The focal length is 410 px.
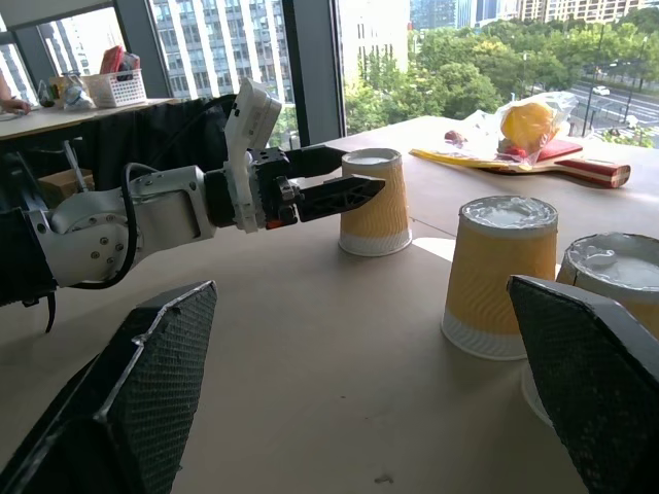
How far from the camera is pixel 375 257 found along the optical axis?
0.390 metres

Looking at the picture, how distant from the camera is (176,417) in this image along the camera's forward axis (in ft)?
0.253

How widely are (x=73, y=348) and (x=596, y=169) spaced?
579mm

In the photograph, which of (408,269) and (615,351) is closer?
(615,351)

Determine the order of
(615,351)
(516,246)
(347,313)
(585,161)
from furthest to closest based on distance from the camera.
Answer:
(585,161) > (347,313) > (516,246) > (615,351)

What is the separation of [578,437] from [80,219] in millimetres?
307

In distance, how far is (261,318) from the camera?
327 mm

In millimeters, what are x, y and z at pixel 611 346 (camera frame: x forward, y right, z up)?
(66, 47, -16)

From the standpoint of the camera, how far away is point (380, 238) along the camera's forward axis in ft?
1.265

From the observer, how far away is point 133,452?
0.206 feet

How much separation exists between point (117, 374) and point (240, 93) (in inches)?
11.15

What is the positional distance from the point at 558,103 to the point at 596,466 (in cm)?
60.7

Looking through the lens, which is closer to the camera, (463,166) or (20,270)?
(20,270)

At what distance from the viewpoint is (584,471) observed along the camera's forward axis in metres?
0.073

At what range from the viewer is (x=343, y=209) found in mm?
355

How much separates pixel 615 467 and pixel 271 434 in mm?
198

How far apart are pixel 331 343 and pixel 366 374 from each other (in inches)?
1.55

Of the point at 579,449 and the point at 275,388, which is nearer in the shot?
the point at 579,449

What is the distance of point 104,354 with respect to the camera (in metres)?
0.067

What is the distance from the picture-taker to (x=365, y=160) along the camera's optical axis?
37.9 cm

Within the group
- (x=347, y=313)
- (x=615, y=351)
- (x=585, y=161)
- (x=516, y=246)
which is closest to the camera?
(x=615, y=351)

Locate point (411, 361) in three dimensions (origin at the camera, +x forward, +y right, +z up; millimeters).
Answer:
(269, 58, -74)

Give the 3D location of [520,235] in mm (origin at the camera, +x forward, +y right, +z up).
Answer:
(234, 113, 7)
